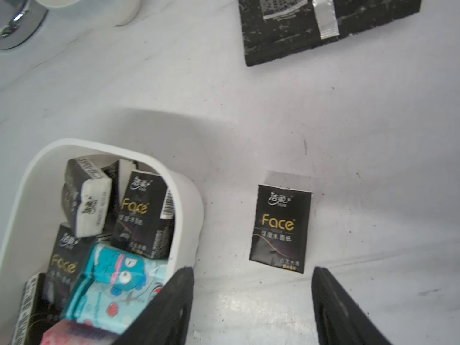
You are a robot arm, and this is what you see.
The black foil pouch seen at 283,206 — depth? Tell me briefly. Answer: The camera sees the black foil pouch seen at 283,206 at a depth of 17.0 cm.
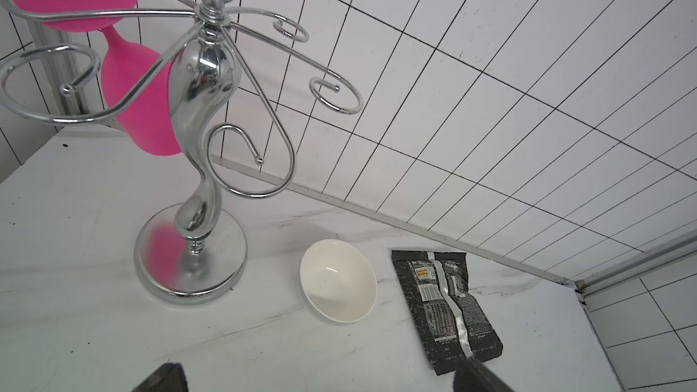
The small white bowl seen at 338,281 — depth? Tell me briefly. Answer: The camera sees the small white bowl seen at 338,281 at a depth of 44.7 cm.
